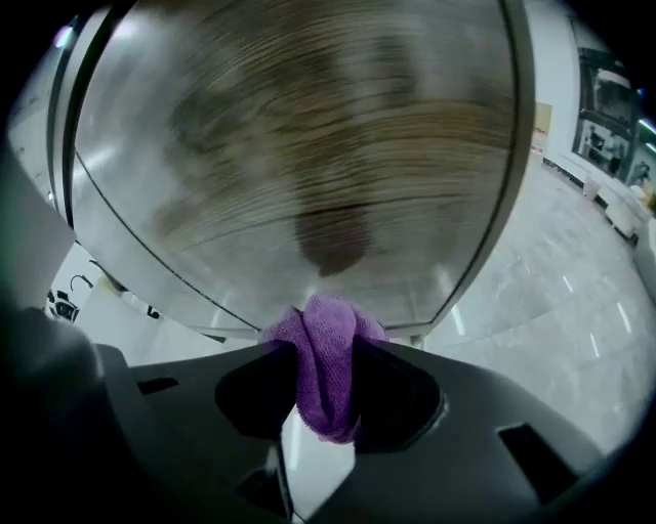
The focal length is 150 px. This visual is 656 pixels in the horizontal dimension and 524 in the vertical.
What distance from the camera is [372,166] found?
0.237ft

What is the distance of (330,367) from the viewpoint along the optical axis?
0.263 feet

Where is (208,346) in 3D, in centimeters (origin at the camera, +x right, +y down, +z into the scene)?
(-61.2, 43.2, 61.4)

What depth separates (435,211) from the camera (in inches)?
3.54

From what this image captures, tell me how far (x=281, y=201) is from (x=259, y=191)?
0.014 m

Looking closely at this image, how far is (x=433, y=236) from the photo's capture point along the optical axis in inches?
4.24

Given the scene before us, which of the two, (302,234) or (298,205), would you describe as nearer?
(298,205)

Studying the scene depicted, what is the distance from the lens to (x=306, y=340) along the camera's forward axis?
0.283 ft

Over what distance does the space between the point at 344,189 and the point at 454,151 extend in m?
0.066

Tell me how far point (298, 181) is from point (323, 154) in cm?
2.0

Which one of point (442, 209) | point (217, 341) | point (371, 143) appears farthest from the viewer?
point (217, 341)

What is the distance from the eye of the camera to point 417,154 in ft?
0.210

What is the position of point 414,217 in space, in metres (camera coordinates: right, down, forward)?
(0.058, -0.030, 0.096)

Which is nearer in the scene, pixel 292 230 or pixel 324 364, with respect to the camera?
pixel 324 364

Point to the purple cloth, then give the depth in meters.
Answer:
(326, 363), 0.081 meters

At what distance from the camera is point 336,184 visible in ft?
0.269

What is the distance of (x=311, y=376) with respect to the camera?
0.080 meters

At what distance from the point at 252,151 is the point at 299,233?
62 mm
